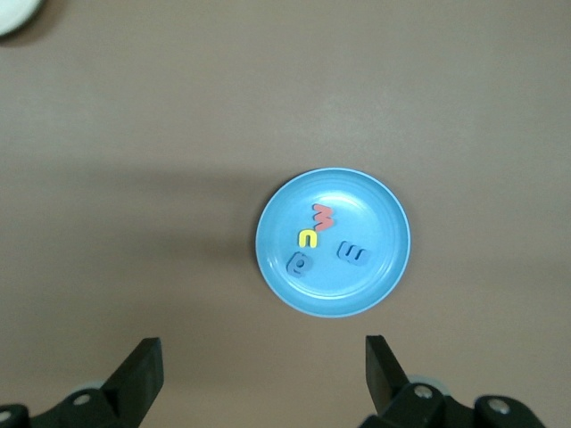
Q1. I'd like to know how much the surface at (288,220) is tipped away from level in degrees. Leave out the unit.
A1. 10

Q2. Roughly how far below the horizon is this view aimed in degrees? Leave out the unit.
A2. 81

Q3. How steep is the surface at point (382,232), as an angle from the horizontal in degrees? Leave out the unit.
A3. 13

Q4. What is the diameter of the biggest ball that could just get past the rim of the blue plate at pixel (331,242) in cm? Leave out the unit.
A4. 18.7

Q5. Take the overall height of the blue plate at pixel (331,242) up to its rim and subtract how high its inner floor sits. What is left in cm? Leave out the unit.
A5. 1.8

